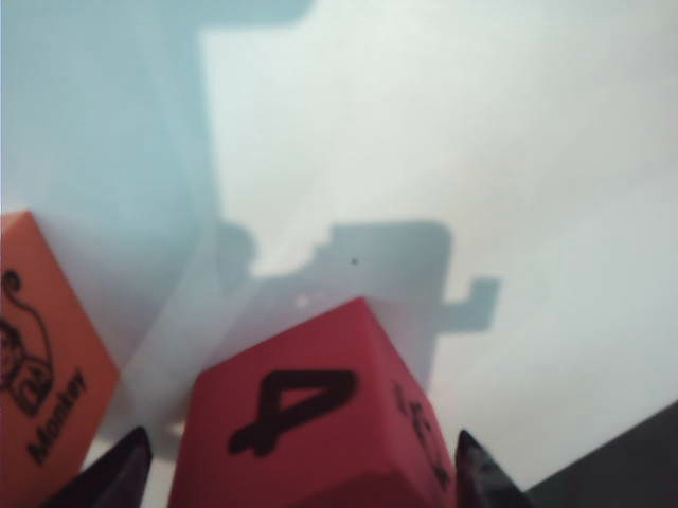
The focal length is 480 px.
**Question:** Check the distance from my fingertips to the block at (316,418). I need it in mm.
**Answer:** 7 mm away.

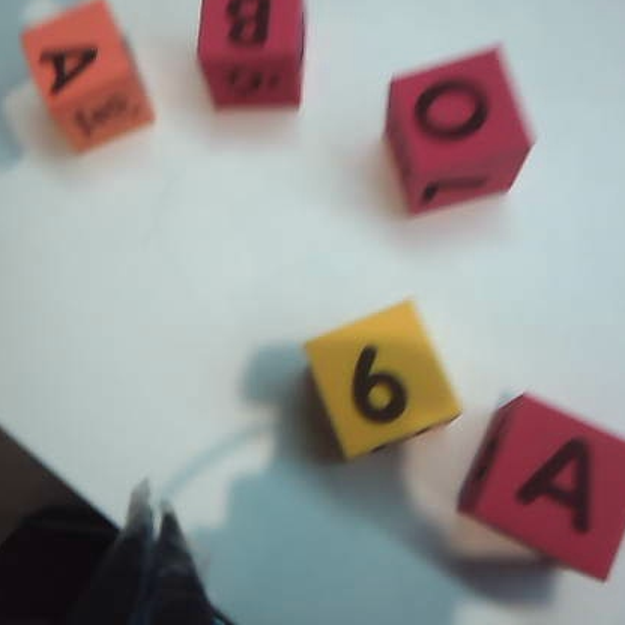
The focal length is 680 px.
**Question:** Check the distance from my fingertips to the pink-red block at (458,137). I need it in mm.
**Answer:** 256 mm away.

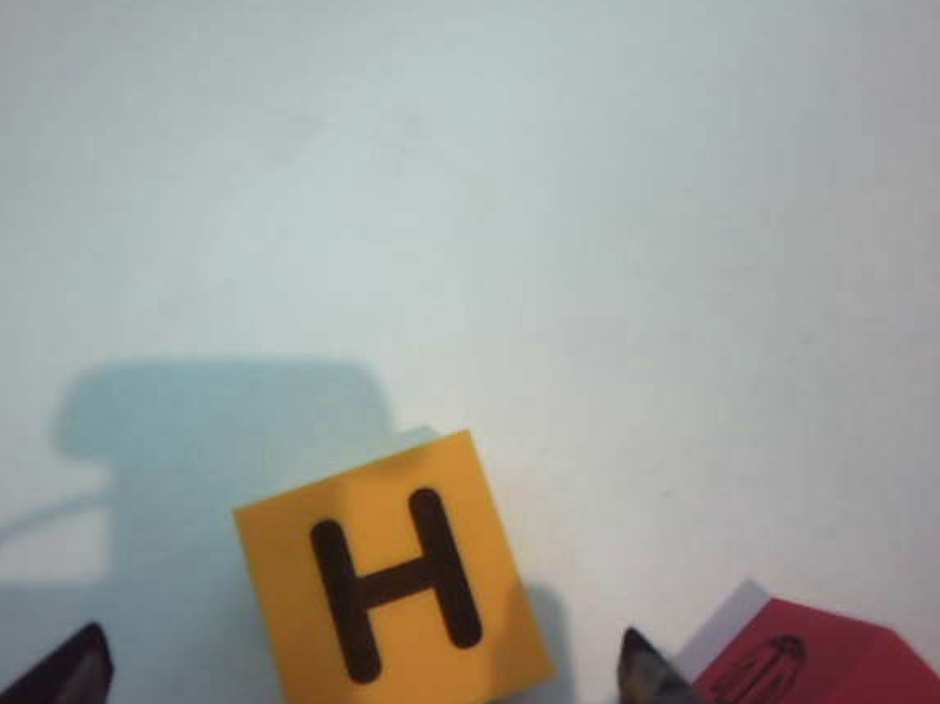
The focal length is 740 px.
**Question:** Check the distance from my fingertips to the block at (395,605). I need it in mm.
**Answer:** 48 mm away.

